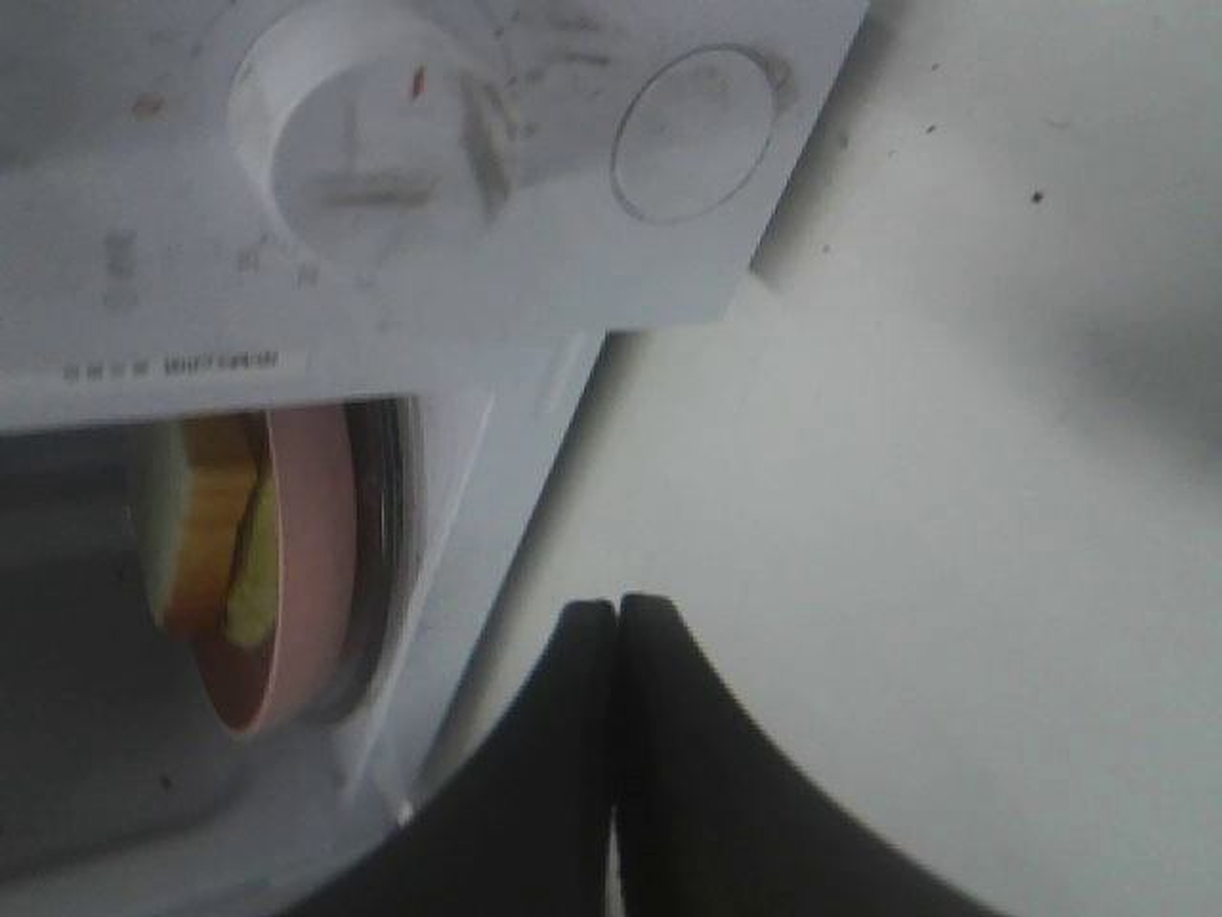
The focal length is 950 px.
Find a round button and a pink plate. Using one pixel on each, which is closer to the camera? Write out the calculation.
Round button: at (697, 125), depth ~ 17.3 cm
Pink plate: at (319, 488), depth ~ 29.5 cm
Depths: 17.3 < 29.5
Answer: round button
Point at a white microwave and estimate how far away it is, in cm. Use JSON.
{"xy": [392, 209], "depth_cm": 13.3}
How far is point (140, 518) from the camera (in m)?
0.369
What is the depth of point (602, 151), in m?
0.166
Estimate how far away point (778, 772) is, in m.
0.079
